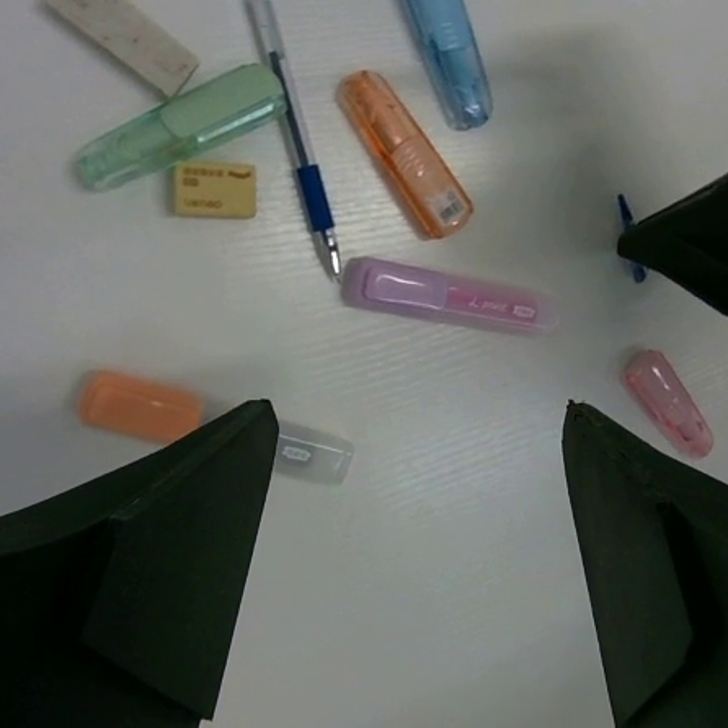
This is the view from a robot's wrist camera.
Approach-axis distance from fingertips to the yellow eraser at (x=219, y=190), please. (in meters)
0.137 m
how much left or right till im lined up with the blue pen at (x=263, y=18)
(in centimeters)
Left: 6.9 cm
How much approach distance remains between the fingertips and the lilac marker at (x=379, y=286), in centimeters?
12.6 cm
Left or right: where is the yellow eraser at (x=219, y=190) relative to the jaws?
Left
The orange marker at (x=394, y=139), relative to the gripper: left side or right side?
Left
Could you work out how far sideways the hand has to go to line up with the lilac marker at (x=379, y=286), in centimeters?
Left: 2.1 cm
